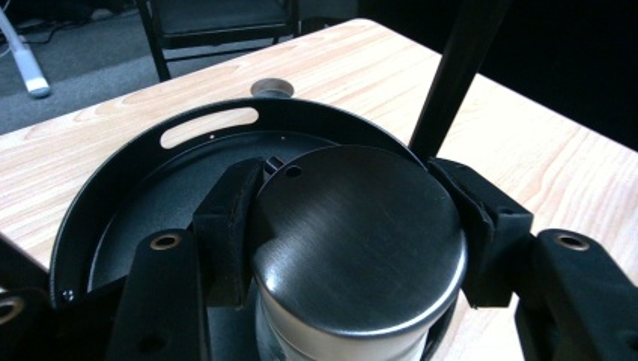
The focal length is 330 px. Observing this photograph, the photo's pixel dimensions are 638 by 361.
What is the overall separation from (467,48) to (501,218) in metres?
0.146

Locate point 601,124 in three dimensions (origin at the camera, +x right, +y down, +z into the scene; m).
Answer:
(0.700, -0.141, 0.805)

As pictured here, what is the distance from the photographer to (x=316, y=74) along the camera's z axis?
40.5cm

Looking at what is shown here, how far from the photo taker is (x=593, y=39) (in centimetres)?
73.8

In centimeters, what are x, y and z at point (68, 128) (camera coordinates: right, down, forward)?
(-24.1, -5.0, 31.1)

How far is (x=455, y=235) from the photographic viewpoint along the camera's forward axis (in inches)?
2.98

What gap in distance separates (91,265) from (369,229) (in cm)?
22.3

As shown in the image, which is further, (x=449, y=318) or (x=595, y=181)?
(x=595, y=181)

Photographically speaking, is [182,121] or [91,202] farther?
[182,121]

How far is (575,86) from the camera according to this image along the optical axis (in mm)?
810

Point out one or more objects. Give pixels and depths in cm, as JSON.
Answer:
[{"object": "round tin", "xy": [354, 248], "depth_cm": 7.4}]

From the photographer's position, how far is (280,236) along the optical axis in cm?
7.6

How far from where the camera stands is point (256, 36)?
945 millimetres

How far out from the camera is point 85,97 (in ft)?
4.240

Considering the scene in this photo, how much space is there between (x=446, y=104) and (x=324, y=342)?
185mm

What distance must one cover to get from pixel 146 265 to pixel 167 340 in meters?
0.021

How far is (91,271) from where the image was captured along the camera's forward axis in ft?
0.713

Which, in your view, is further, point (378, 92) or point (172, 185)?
point (378, 92)
